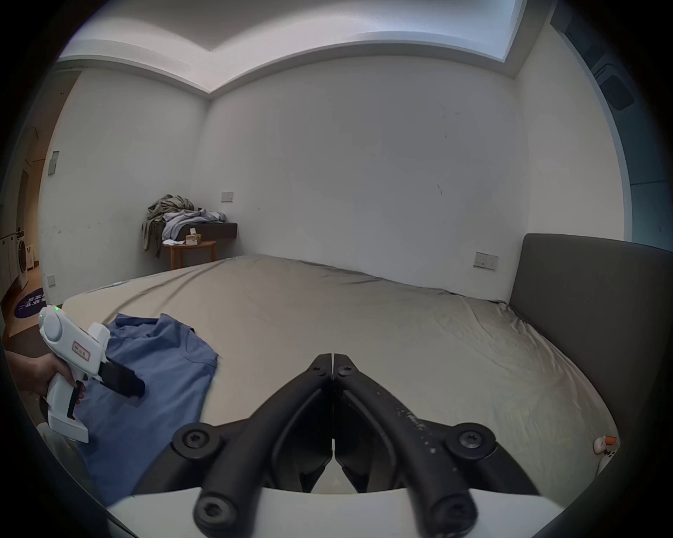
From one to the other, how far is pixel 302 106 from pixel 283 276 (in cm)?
137.8

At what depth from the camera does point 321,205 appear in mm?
1354

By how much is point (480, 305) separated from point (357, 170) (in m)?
1.154

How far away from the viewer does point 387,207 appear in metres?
1.210

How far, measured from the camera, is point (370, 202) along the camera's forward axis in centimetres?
124.2

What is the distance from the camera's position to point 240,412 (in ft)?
0.871

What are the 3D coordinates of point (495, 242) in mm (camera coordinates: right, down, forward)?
(1017, -176, 1004)

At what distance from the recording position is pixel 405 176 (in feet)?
3.727

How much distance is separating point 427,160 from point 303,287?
42.72 inches

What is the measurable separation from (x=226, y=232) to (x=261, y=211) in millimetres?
370

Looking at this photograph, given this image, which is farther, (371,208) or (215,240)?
(215,240)

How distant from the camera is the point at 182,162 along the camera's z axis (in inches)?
63.11

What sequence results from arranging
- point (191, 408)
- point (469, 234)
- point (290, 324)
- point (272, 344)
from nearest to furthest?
point (191, 408)
point (272, 344)
point (290, 324)
point (469, 234)

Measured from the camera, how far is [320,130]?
125.1cm

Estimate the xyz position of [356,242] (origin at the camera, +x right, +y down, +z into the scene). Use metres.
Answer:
(0.133, -0.184, 1.320)

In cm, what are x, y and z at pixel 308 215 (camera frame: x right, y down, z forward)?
(-20.2, -38.9, 139.9)

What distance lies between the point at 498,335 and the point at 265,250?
5.392 feet

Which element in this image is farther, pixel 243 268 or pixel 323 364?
pixel 243 268

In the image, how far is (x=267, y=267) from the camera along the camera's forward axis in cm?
123.5

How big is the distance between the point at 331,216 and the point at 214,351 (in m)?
1.136

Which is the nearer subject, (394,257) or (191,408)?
(191,408)

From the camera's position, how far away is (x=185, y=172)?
1.691 m

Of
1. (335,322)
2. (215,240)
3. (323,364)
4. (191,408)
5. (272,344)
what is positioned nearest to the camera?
(323,364)
